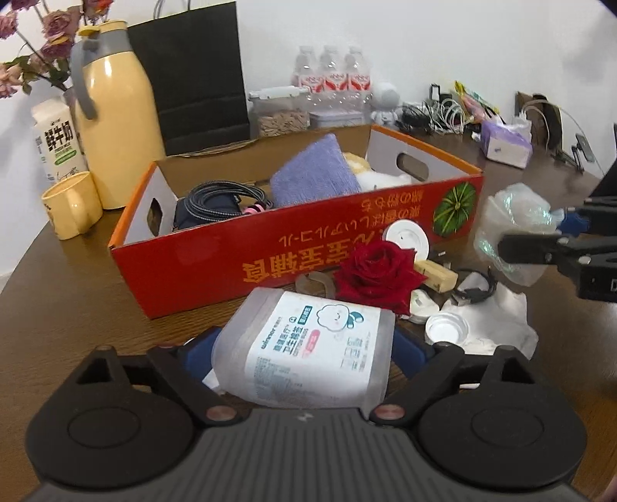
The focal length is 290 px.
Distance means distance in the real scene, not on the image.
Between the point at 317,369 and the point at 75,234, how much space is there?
424mm

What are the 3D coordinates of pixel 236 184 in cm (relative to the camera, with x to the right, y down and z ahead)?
(-7.8, -8.1, 30.7)

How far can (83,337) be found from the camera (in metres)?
0.19

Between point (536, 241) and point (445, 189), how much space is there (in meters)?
0.11

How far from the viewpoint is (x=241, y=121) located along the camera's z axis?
0.51m

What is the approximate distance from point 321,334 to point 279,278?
98mm

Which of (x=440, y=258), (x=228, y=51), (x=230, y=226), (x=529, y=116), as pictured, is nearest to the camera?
(x=230, y=226)

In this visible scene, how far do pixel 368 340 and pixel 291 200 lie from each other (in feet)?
0.66

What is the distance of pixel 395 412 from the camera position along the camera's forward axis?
0.06 metres

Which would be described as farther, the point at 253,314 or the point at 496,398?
the point at 253,314

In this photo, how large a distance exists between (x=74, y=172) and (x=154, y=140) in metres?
0.20

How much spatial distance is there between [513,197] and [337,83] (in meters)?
0.57

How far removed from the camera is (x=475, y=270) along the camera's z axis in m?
0.22

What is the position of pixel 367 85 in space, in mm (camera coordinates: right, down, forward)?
(148, -417, 601)

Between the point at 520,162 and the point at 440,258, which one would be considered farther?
the point at 520,162

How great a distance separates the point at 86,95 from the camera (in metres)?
0.26

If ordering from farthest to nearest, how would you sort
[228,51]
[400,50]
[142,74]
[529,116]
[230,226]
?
1. [529,116]
2. [400,50]
3. [228,51]
4. [142,74]
5. [230,226]

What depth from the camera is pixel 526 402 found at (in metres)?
0.05

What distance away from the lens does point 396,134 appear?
35.5cm

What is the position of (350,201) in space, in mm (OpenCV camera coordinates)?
(31, -39, 198)

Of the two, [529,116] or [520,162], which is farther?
[529,116]

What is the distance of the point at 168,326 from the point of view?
199 mm

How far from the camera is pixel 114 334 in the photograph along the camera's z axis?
191 mm
